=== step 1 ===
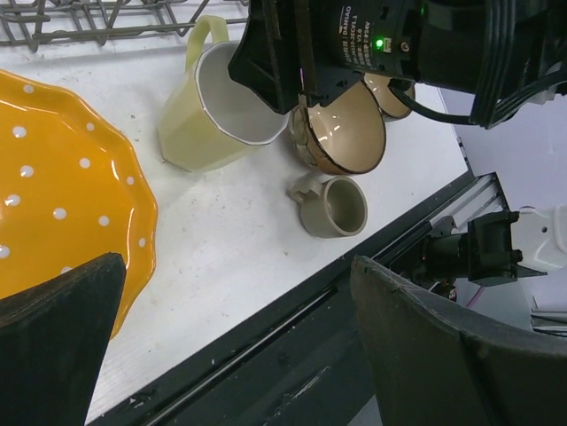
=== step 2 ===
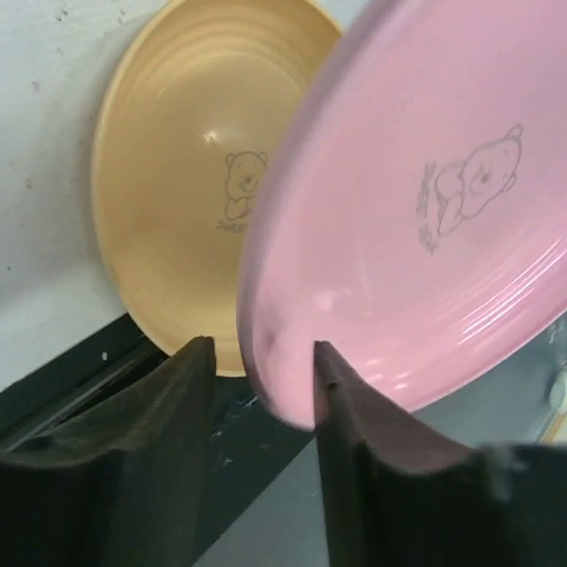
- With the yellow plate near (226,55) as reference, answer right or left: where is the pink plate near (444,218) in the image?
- Right.
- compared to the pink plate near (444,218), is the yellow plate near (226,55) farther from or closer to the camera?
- Farther.
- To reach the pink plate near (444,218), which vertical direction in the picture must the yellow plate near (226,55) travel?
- Down.
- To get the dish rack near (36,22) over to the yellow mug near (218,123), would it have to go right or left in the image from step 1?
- Right.
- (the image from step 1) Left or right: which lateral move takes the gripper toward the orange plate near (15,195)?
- Left.
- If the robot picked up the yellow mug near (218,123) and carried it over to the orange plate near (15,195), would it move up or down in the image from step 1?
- Down.
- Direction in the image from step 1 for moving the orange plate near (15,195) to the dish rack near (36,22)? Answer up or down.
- Up.
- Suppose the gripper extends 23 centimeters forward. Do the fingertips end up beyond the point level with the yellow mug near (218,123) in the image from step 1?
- Yes.
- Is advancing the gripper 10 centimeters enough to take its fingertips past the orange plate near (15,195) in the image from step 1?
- Yes.
